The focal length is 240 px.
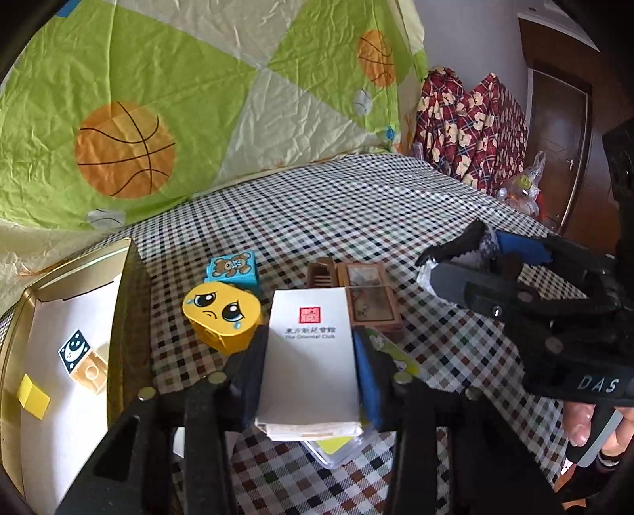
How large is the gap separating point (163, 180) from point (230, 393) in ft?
1.134

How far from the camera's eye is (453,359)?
5.68 inches

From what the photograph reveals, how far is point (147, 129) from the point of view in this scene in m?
0.238

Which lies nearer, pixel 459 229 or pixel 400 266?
pixel 400 266

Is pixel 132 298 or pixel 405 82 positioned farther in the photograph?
pixel 405 82

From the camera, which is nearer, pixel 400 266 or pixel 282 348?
pixel 282 348

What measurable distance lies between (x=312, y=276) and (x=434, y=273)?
0.111 m

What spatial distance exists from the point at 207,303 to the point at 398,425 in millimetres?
138

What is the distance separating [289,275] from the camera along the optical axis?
22.0 cm

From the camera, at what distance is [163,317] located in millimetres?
183

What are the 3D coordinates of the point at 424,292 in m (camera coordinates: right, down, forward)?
(0.101, 0.019, 0.196)

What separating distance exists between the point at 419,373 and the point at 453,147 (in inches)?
30.07

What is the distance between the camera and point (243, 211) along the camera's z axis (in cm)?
32.2

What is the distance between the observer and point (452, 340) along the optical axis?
0.510ft

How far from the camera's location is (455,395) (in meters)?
0.067

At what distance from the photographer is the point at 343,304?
0.122 m

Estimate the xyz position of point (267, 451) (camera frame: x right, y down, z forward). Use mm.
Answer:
(-24, 101, 106)

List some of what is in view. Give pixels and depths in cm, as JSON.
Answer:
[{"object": "white card box", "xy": [310, 349], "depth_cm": 10.3}, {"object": "open gold tin", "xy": [119, 301], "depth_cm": 13.0}, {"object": "blue bear block", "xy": [233, 267], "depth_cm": 18.4}, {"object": "yellow crying-face block", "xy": [221, 317], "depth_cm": 14.6}, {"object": "yellow insert", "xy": [333, 445], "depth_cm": 9.1}, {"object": "small wooden framed box", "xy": [369, 294], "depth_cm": 17.5}]
